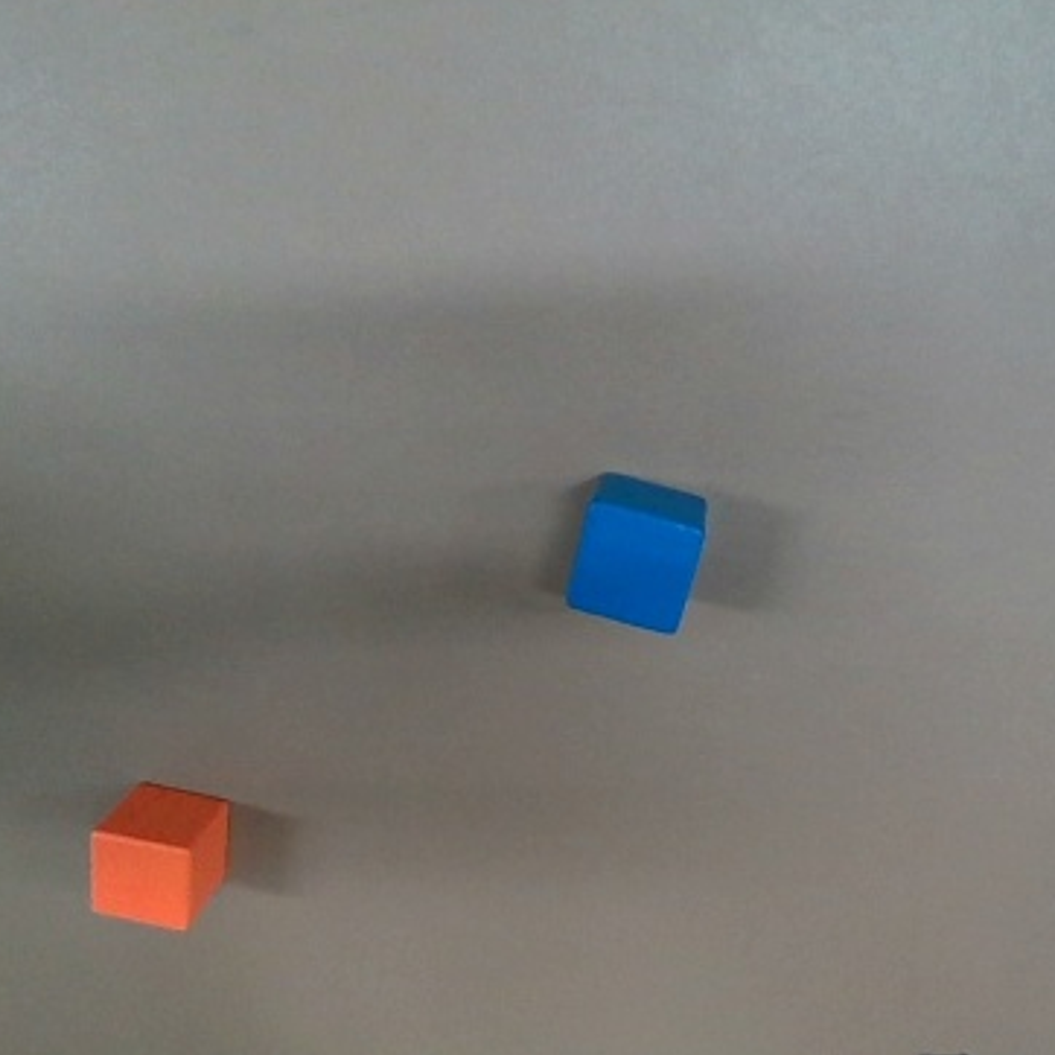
If the red block seen at <164, 843> should be pushed toward the blue block seen at <642, 531>, do the fingers go on its right or left side in the camera image?
left

If the image is rotated 180 degrees, which side of the blue block seen at <642, 531> does the red block seen at <164, 843> end up on: right or left?
right

Would the red block seen at <164, 843> have a bigger row number than the blue block seen at <642, 531> in an image array where row 0 is the top?
yes

